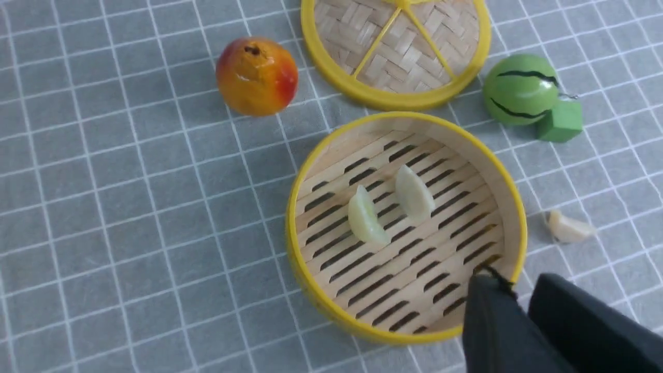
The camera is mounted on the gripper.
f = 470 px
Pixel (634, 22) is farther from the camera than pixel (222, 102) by 11 cm.
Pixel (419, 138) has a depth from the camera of 49 cm.
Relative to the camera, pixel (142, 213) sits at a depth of 46 cm.
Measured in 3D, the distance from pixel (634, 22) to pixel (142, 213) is 65 cm.
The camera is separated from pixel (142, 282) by 44 cm.
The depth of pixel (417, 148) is 49 cm.
